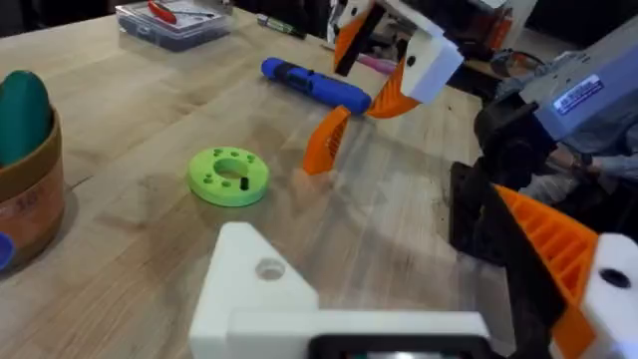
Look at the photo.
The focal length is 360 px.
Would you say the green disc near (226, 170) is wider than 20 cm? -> Nope.
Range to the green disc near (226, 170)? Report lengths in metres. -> About 0.428 m.
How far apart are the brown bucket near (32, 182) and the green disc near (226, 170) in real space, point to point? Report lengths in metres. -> About 0.202 m.
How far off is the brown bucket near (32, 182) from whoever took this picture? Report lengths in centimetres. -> About 24.7 cm.
